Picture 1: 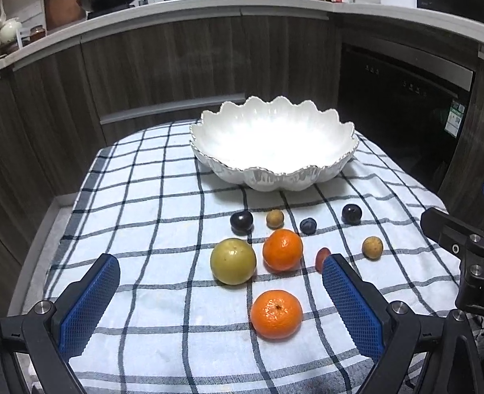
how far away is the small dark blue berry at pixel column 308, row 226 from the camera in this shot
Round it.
12 inches.
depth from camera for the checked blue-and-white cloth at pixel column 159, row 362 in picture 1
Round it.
7 inches.
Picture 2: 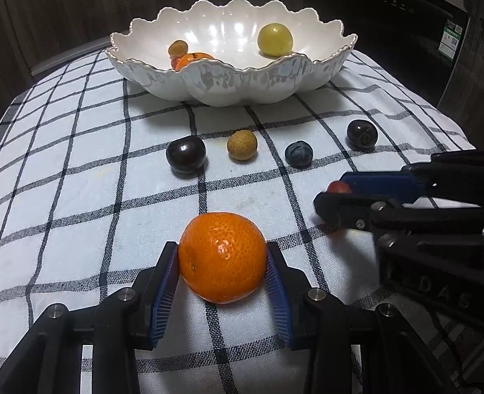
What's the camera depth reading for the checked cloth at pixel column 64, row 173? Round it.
7 inches.
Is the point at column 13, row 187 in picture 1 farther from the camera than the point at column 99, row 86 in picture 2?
Yep.
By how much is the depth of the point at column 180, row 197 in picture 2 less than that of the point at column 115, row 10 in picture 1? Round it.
21 inches.
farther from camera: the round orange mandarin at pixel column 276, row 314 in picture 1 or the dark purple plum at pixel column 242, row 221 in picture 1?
The dark purple plum.
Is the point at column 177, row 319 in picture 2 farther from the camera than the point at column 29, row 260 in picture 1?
Nope.
